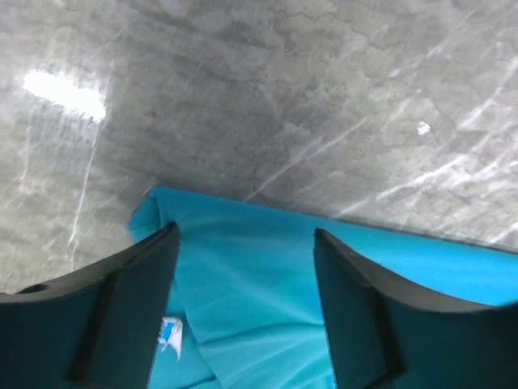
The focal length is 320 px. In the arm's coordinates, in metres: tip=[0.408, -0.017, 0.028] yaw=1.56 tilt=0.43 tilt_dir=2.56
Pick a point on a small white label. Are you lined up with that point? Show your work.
Small white label: pixel (168, 334)
Spot straight below the gripper: (239, 217)
Error right in the picture ≈ -0.045 m
Error up in the picture ≈ -0.078 m
Picture right, in the arm's axes = (cos(yaw), sin(yaw)) = (cos(1.56), sin(1.56)) = (0.011, 1.000)
Picture up, in the arm's axes = (-sin(yaw), cos(yaw)) = (-1.000, 0.011)
Move = error right · picture right + error up · picture up = -0.045 · (0.011, 1.000) + (-0.078) · (-1.000, 0.011) = (0.078, -0.046) m
Goal = tip + move = (0.408, -0.017) + (0.078, -0.046) = (0.486, -0.063) m
Distance to move = √(0.078² + (-0.046)²) = 0.091 m
Lined up (within 0.02 m)? 0.091 ≥ 0.02, so no
